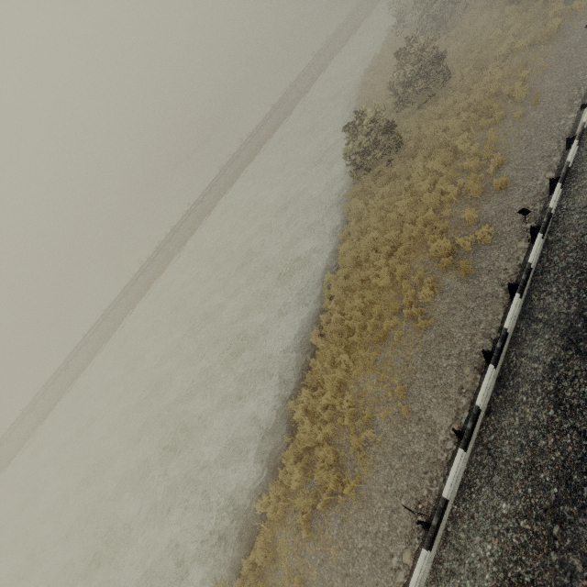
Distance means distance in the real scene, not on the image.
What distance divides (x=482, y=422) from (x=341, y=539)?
455cm

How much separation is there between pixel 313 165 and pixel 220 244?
32.5 ft

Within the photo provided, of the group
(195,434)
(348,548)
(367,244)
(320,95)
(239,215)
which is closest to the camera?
(348,548)

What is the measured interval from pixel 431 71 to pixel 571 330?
16956mm

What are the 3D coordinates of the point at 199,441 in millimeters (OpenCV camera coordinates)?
(-4207, 6628, 13133)

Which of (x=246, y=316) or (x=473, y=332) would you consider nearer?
(x=473, y=332)

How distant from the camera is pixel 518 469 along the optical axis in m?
6.05

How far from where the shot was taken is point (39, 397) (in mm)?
26922

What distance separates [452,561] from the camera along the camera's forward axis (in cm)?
589

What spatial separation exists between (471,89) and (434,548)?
18667 millimetres

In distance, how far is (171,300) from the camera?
24766 millimetres

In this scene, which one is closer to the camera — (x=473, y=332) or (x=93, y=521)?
(x=473, y=332)

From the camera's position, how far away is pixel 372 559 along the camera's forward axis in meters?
6.80

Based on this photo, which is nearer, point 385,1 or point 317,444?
point 317,444

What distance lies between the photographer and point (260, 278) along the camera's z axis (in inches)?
703

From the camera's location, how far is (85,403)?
23.7 m

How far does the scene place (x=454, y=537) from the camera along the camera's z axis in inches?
239

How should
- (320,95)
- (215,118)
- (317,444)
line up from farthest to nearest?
(215,118) → (320,95) → (317,444)

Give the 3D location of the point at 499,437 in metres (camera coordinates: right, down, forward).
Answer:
(4.59, 3.20, 6.54)

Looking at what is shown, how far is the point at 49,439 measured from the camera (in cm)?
2389
